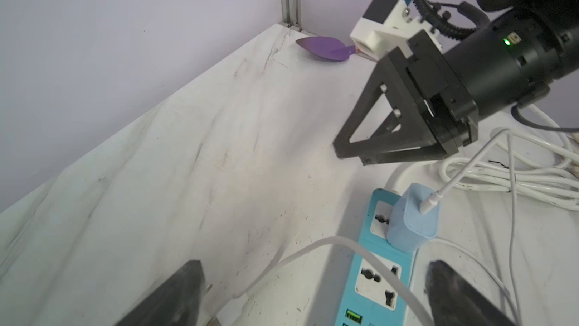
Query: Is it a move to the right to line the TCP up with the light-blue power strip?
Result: Yes
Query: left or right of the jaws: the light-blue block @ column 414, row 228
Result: right
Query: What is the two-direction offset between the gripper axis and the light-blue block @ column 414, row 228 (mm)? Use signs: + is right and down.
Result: [76, 63]
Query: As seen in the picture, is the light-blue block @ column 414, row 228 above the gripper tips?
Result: Yes
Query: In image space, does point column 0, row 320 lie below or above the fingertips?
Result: Below
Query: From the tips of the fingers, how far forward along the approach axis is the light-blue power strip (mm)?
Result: 50
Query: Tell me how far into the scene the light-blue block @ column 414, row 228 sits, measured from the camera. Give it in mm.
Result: 197
